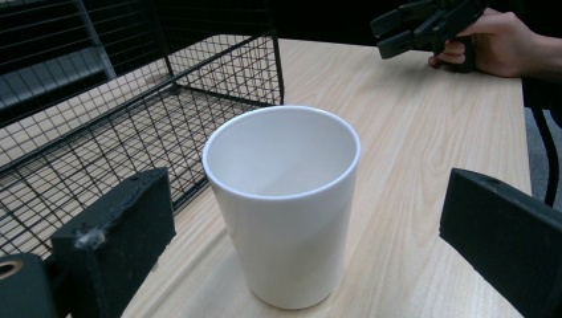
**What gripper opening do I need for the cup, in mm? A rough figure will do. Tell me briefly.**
Close to 64 mm.

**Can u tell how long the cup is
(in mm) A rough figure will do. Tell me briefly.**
114 mm, roughly.

